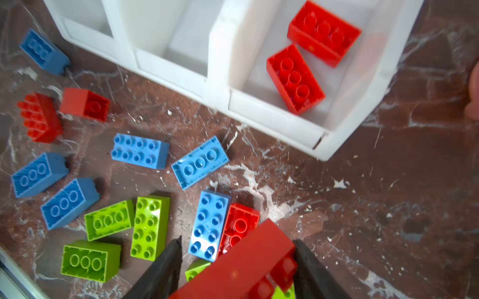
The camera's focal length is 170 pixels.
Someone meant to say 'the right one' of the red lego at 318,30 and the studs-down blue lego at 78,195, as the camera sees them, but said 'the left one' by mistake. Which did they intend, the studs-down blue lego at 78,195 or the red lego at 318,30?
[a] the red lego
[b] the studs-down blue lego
[a] the red lego

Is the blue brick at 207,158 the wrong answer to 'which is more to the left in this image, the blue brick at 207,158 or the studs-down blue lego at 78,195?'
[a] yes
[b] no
[a] yes

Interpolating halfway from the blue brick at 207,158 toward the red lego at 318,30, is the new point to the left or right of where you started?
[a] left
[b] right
[b] right

